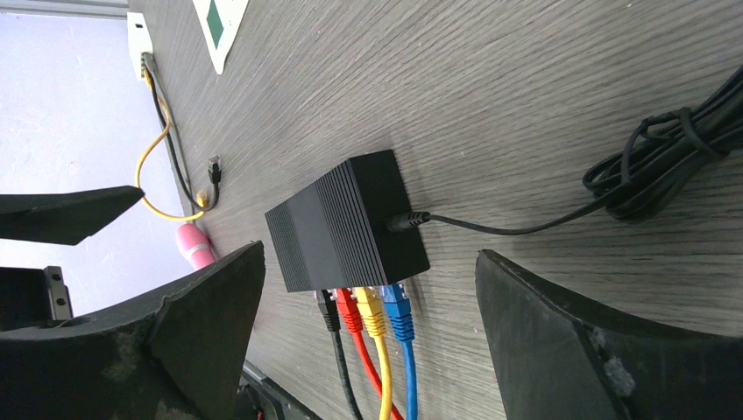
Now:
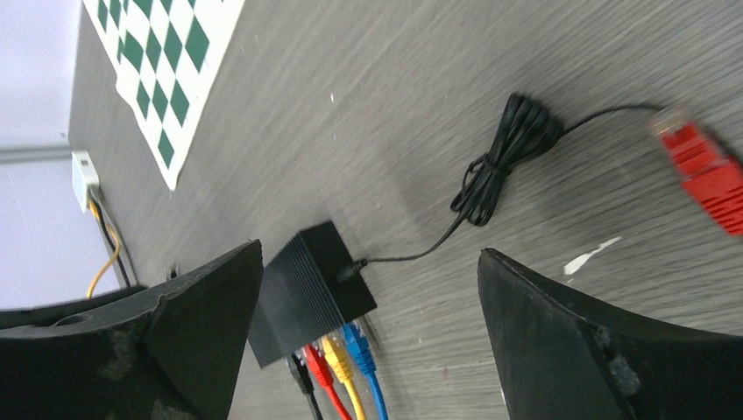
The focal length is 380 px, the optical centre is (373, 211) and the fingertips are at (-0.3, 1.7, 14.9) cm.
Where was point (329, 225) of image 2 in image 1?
[389, 159]
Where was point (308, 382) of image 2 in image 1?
[336, 321]
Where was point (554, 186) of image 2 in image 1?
out of view
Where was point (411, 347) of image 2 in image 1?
[461, 333]
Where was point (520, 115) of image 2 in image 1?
out of view
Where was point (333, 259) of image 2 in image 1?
[386, 202]
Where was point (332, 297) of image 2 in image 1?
[376, 246]
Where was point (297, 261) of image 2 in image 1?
[341, 191]
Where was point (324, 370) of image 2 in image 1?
[355, 316]
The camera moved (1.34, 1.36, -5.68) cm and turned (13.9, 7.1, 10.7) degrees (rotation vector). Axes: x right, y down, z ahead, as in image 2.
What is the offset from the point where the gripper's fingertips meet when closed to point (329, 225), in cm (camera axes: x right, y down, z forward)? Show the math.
Match in image 1: (389, 159)
Lens distortion: small
With the camera's turn undone = (389, 159) rotated by (-13.9, -7.1, -10.7) degrees = (341, 254)
Parallax in y = 254 - 225 = 29 px
Pixels from centre = 254 - 211 = 43 px
Depth = (focal length * move down - pixels from centre * move ahead) / parallax = (380 * 1.36 - 43 * (-5.68)) / 29 = (516.8 - (-244.24)) / 29 = 761.04 / 29 = 26.2 cm
Right of the camera = (x - centre x) * depth / focal length = (329 - 373) * 26.2 / 380 = -3.0 cm
Down from the camera = (y - centre y) * depth / focal length = (225 - 211) * 26.2 / 380 = 1.0 cm
From the fingertips = (right, down, depth) - fingertips = (-3.0, 1.0, 26.2) - (-0.3, 1.7, 14.9) = (-2.7, -0.7, 11.3) cm
If I closed now, would that point be between the fingertips? no
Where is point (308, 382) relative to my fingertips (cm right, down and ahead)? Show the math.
Match in image 1: (336, 321)
Lens distortion: small
With the camera's turn undone = (336, 321) rotated by (-13.9, -7.1, -10.7) degrees = (314, 444)
Parallax in y = 444 - 382 = 62 px
Pixels from centre = 444 - 211 = 233 px
Depth = (focal length * move down - pixels from centre * move ahead) / parallax = (380 * 1.36 - 233 * (-5.68)) / 62 = (516.8 - (-1323.44)) / 62 = 1840.24 / 62 = 29.7 cm
Right of the camera = (x - centre x) * depth / focal length = (308 - 373) * 29.7 / 380 = -5.1 cm
Down from the camera = (y - centre y) * depth / focal length = (382 - 211) * 29.7 / 380 = 13.4 cm
From the fingertips = (right, down, depth) - fingertips = (-5.1, 13.4, 29.7) - (-0.3, 1.7, 14.9) = (-4.8, 11.7, 14.8) cm
If I closed now, would that point be between the fingertips? no
